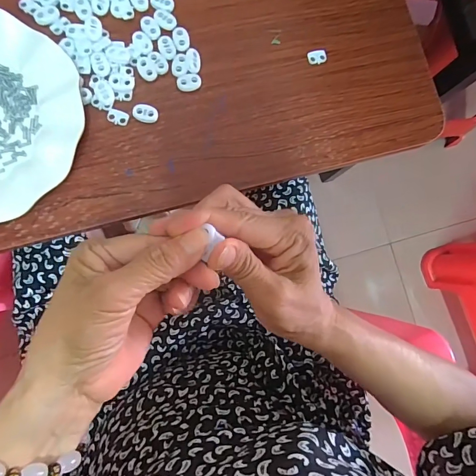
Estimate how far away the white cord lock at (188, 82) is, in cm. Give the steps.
Edges: (176, 82), (201, 82)
Physical size ~ 2.4 cm
Size in the image = 201 - 176 = 25 px
Focal length ~ 370 px
Depth = focal length * physical size / size in the image = 370 * 2.4 / 25 = 35.5 cm
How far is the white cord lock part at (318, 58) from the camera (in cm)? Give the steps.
Edges: (306, 57), (327, 57)
Physical size ~ 2.0 cm
Size in the image = 327 - 306 = 21 px
Depth = focal length * physical size / size in the image = 370 * 2.0 / 21 = 35.2 cm
